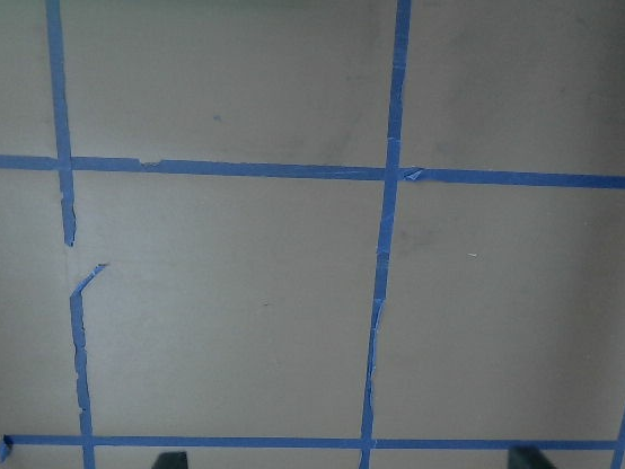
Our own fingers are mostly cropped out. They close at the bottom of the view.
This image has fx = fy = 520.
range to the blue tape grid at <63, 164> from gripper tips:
32.7 centimetres
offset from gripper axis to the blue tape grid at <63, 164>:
left 19.3 centimetres / up 11.4 centimetres
